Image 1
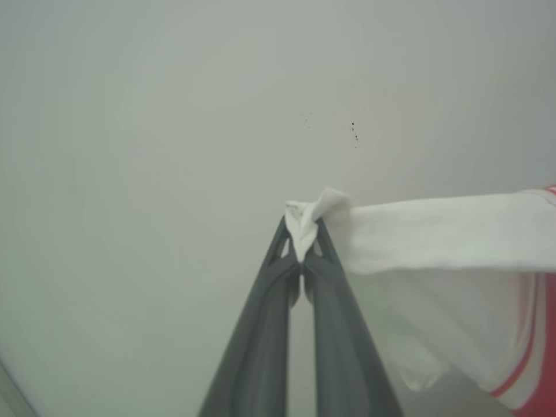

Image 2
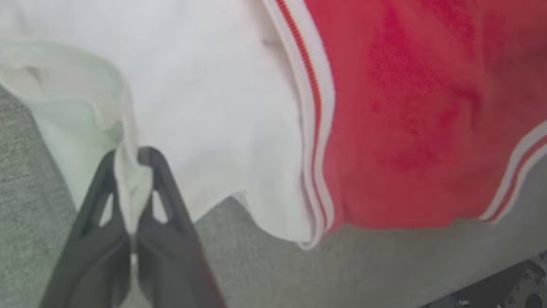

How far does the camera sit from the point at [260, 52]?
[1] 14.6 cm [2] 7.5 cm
[1]
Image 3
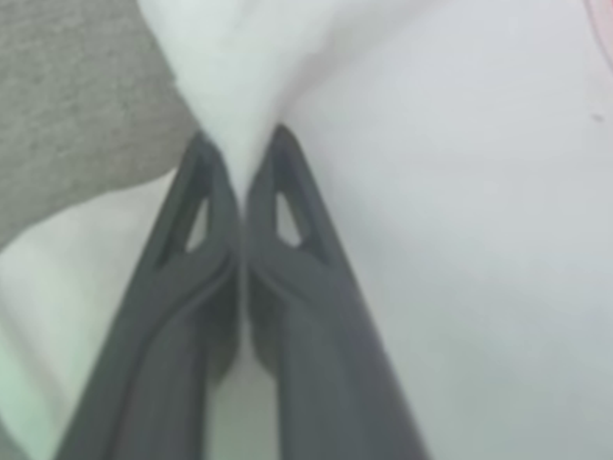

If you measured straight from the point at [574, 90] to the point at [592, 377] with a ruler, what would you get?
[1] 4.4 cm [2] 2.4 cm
[1]
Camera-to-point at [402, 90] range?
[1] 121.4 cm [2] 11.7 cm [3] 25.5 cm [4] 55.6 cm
[2]
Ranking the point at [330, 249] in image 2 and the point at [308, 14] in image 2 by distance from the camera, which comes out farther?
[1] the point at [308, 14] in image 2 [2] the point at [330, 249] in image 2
[2]
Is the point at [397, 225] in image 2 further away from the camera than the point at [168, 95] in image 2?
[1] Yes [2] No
[1]
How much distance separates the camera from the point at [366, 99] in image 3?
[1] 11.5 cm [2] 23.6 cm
[1]
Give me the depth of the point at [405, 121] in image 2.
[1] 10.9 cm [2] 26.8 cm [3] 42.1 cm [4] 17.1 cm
[4]
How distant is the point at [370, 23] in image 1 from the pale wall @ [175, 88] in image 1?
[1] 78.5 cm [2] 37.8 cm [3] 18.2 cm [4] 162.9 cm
[2]
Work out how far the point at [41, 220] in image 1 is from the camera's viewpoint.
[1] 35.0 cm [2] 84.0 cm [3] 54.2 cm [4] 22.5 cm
[3]
